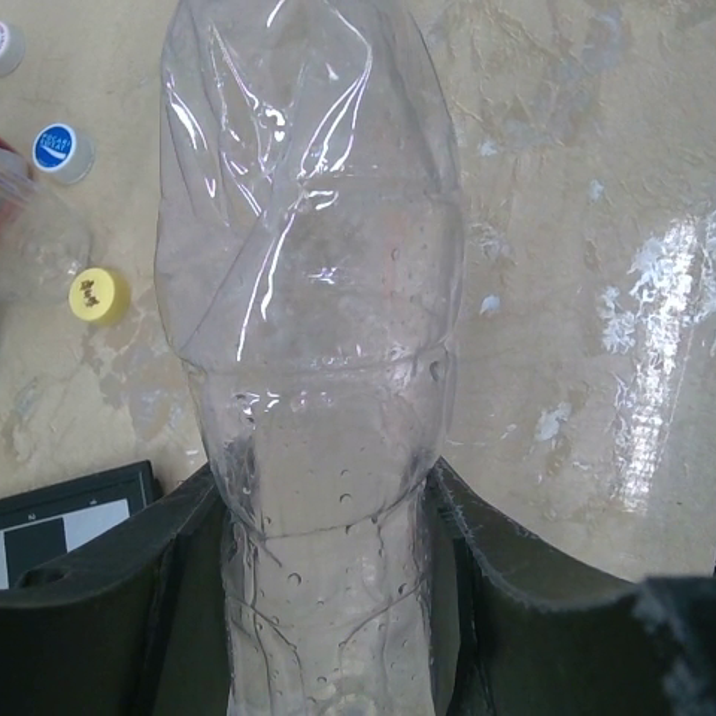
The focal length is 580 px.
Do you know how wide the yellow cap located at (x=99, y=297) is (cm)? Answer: ~3 cm
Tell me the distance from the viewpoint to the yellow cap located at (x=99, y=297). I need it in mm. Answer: ~304 mm
